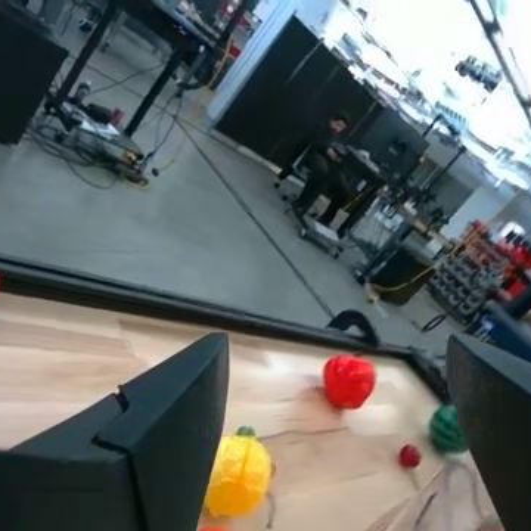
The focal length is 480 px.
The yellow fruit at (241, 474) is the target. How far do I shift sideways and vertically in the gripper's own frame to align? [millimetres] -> left: 43 mm and down: 153 mm
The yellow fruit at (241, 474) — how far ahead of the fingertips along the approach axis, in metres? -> around 0.126 m
